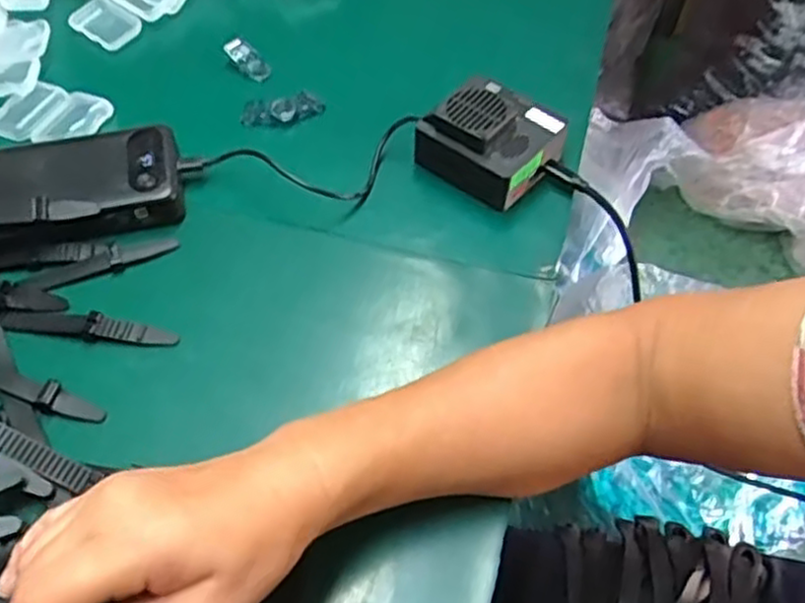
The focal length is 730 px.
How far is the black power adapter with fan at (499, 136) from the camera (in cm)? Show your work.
Edge pixels: (426, 114), (539, 178)
Physical span: about 8.6 cm
Apparent span = sqrt((539 - 426)^2 + (178 - 114)^2) = 130 px
Distance from the camera = focal length * physical span / apparent span = 730 * 8.6 / 130 = 48.3 cm
